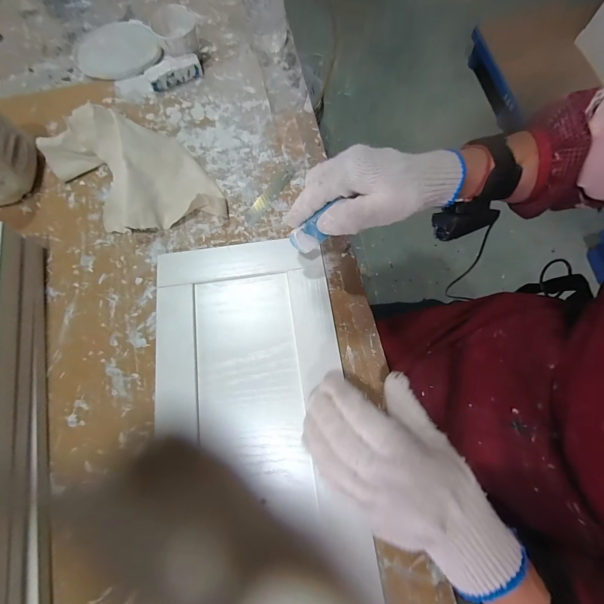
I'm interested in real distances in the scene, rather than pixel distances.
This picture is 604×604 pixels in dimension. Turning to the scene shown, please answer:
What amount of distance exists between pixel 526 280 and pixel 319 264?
3.773 feet

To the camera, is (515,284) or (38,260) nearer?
(38,260)

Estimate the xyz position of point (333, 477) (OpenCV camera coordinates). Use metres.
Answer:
(0.023, 0.126, 0.207)

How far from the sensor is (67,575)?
0.238m

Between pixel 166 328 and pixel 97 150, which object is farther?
pixel 97 150

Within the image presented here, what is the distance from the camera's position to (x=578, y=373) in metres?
0.212

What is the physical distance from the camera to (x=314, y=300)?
0.303 meters

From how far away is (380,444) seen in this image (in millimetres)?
195

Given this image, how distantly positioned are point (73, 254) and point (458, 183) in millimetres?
409

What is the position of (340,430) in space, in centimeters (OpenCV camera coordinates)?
(2.8, 9.4, 21.1)

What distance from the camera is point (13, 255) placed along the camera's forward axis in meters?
0.297

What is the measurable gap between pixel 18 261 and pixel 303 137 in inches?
13.88

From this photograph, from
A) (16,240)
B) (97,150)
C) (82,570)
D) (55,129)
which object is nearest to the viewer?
(82,570)

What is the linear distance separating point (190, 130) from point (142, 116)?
0.242ft

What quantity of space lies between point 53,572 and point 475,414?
1.308 ft

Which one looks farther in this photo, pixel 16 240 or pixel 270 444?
pixel 16 240

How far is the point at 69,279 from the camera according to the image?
323mm

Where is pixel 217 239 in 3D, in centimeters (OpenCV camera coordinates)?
(-9.9, -7.3, 33.6)

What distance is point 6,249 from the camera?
29.4 cm

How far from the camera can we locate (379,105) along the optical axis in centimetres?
155.0

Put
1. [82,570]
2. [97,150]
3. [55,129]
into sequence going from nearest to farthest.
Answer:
[82,570] < [97,150] < [55,129]

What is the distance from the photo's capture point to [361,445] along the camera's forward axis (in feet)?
0.658

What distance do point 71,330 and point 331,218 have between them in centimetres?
29.4
